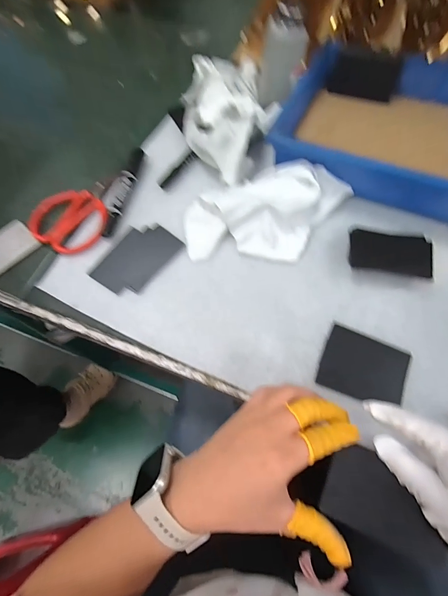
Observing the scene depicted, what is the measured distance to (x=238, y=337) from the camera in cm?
34.5

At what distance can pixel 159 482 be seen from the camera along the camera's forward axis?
0.23 m

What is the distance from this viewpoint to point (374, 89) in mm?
454

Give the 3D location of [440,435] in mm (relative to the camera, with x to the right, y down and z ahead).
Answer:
(147, 93, 212)

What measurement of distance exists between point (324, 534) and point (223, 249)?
11.44 inches

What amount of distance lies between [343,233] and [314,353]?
16.4 cm

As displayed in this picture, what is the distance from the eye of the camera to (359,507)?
0.39 m

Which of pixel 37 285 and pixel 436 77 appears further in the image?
pixel 436 77

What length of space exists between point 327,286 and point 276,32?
13.67 inches

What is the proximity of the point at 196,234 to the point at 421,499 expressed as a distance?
0.33 m

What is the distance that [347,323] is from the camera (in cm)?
34.8

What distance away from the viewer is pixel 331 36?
497mm

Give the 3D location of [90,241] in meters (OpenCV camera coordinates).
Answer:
(-0.170, -0.072, 0.400)

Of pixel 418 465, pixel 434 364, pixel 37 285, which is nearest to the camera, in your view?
pixel 418 465

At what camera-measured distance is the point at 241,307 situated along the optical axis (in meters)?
0.36

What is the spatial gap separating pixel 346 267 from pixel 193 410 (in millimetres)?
289

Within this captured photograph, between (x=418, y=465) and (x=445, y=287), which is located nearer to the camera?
(x=418, y=465)

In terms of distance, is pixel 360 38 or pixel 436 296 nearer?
pixel 436 296

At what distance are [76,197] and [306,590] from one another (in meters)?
0.49

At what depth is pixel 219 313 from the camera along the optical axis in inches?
14.01

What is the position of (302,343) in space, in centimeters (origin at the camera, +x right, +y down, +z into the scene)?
(8.5, 4.9, 33.8)

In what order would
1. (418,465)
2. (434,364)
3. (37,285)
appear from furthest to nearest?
(37,285) → (434,364) → (418,465)

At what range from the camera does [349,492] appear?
393mm
